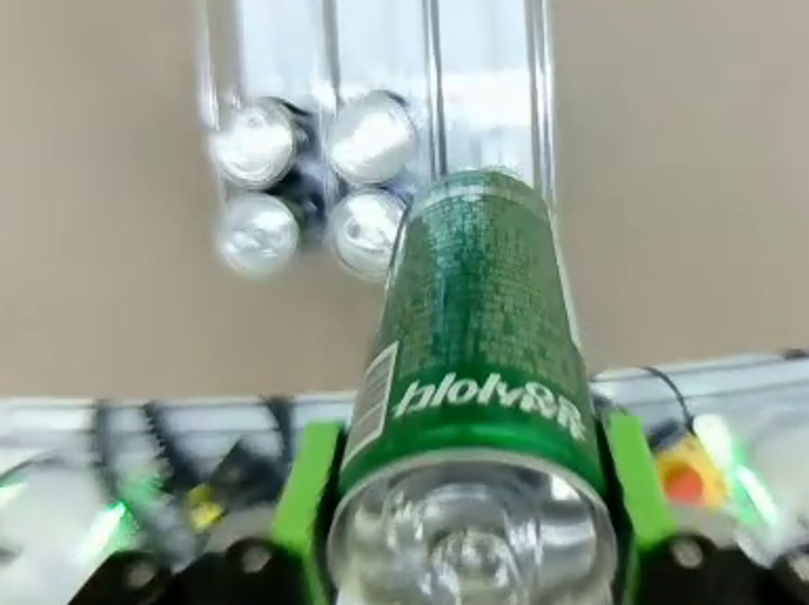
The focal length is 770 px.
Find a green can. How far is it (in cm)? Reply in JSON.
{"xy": [473, 532], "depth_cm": 10.8}
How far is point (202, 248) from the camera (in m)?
0.567
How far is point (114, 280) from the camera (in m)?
0.566
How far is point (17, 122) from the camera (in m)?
0.540
